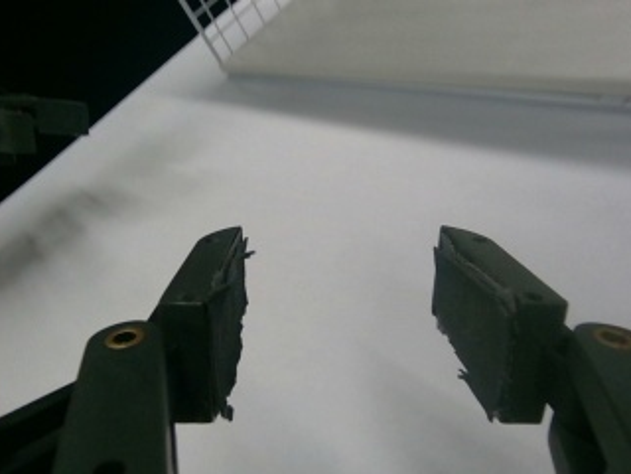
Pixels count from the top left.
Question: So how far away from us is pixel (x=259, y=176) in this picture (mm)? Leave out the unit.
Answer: 294

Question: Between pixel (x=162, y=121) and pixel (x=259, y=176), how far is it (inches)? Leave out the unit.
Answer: 7.4

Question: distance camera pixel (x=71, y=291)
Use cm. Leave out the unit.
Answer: 30.3

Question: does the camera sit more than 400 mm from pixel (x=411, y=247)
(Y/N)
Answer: N

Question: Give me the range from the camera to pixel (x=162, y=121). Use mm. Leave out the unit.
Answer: 422

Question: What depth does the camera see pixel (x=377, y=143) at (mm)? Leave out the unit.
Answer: 262

